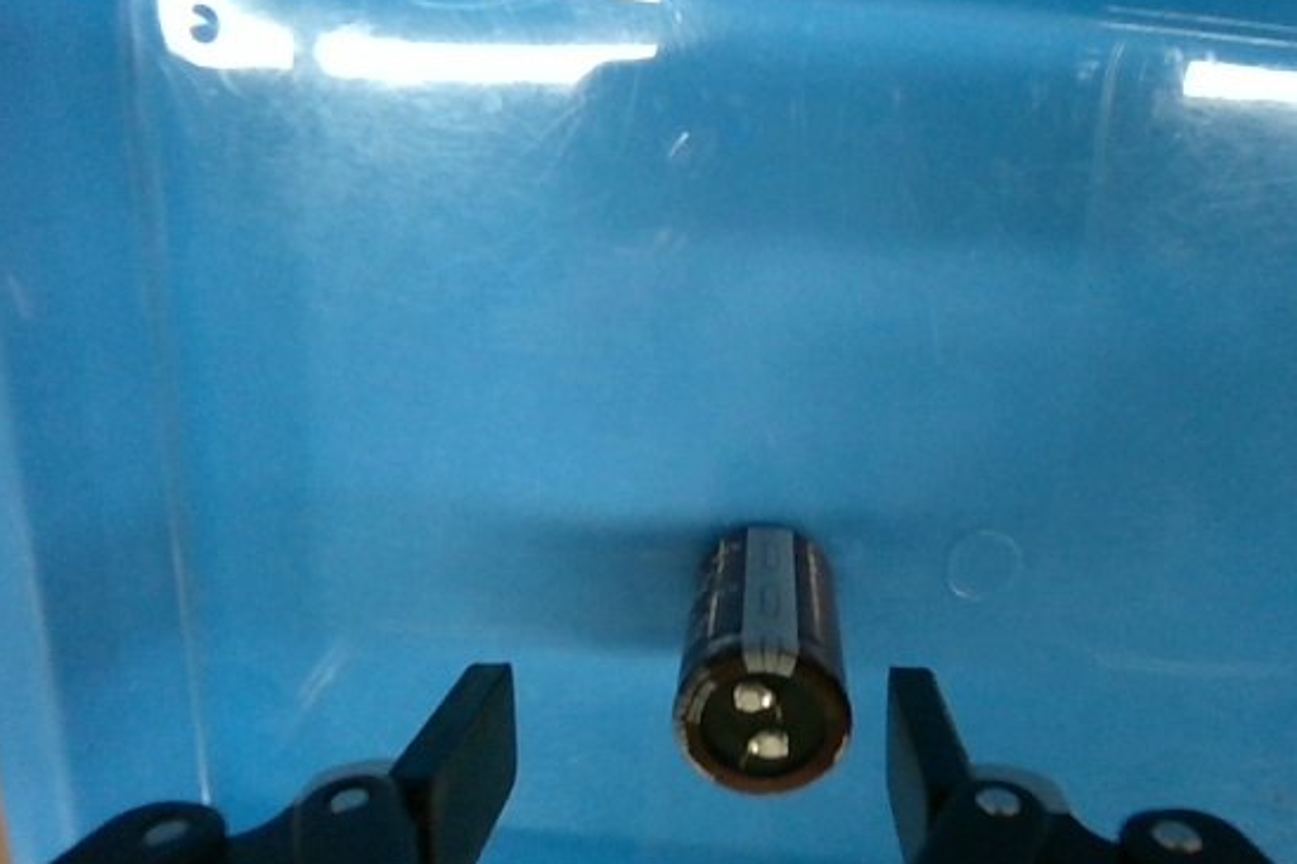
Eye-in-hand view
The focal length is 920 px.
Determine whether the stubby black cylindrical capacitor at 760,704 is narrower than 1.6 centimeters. Nope
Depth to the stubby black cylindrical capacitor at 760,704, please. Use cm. Approximately 15.2 centimeters.
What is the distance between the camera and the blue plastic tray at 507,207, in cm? It's about 17.4 centimeters away.
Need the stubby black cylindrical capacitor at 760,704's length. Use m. About 0.052 meters.
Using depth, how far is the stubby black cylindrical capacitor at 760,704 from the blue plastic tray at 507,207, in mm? Just about 101 millimeters.
